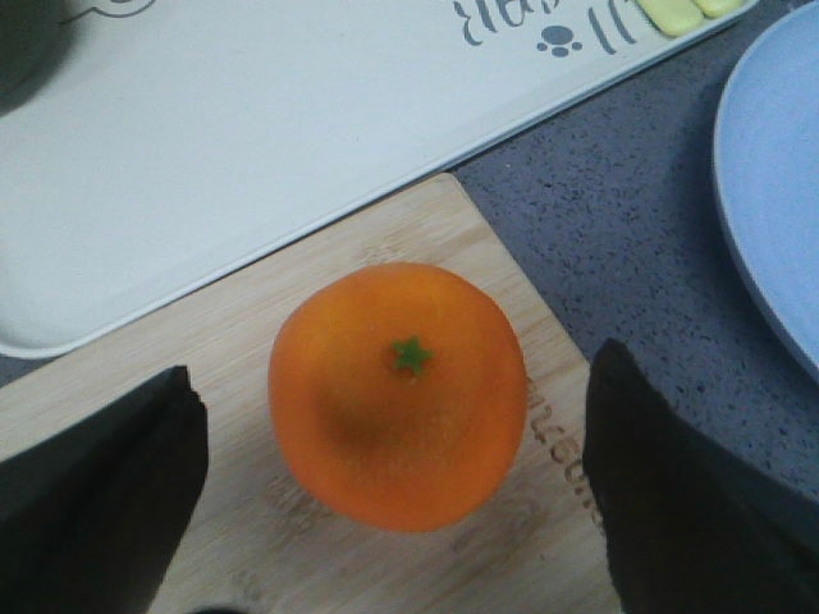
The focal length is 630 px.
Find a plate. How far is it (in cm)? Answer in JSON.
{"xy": [765, 134], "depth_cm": 26.4}
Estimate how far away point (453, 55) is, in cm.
29.4
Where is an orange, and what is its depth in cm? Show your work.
Location: (397, 377)
Edges: (397, 262), (397, 530)
Span in the image = 530 - 262 = 268 px
Real span ≈ 7.1 cm
Distance = focal length · real span / span in the image = 630 · 7.1 / 268 = 16.7 cm
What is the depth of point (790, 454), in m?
0.215
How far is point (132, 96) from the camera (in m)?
0.285
